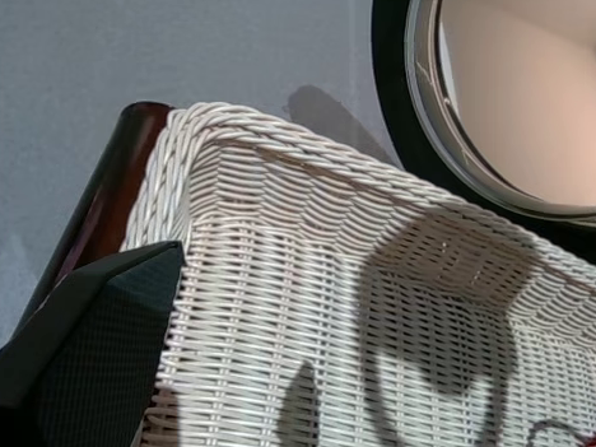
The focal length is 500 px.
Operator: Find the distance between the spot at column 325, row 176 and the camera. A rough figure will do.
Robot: Roughly 23 cm
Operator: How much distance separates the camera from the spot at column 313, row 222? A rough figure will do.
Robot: Roughly 26 cm
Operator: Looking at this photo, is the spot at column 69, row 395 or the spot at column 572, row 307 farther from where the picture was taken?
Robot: The spot at column 572, row 307
